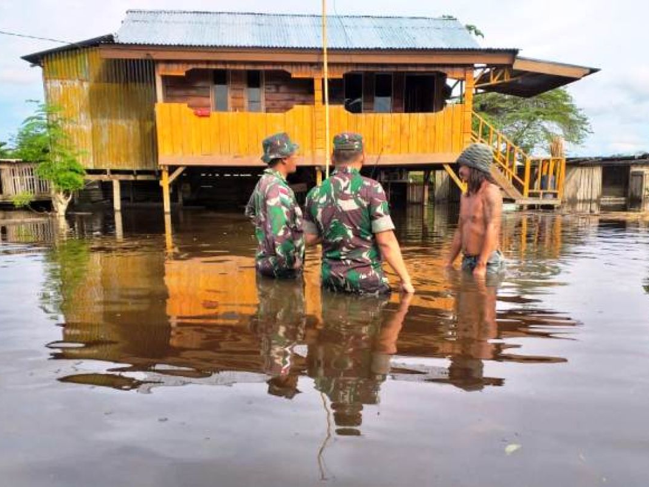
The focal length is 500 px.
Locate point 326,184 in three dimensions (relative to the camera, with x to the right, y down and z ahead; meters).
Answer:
(0.02, -0.44, 3.69)

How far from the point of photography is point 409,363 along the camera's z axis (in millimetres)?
2979

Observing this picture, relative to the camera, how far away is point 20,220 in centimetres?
1371

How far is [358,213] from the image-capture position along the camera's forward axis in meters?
3.66

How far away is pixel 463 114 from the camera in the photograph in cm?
1294

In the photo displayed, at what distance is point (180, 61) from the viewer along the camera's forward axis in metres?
12.5

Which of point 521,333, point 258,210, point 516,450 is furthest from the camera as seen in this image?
point 258,210

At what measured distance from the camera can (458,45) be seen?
13.1 meters

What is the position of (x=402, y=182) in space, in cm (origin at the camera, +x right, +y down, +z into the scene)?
(303, -236, 1939)

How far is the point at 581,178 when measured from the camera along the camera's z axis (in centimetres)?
2191

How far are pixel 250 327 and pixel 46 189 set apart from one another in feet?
51.3

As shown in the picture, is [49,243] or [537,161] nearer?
[49,243]

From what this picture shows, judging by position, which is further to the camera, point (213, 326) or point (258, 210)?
point (258, 210)

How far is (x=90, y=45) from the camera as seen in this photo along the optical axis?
1427cm

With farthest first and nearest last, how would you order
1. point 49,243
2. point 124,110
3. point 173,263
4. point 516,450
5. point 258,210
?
point 124,110 > point 49,243 > point 173,263 > point 258,210 > point 516,450

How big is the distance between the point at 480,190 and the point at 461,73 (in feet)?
31.9

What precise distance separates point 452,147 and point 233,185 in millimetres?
8754

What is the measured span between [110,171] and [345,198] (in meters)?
13.6

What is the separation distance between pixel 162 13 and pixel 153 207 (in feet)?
21.0

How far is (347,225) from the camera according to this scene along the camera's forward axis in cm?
371

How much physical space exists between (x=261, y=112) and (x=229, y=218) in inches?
117

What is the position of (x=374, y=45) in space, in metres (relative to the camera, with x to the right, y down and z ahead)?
(1.27, -5.02, 12.77)

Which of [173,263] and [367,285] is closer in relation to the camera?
[367,285]
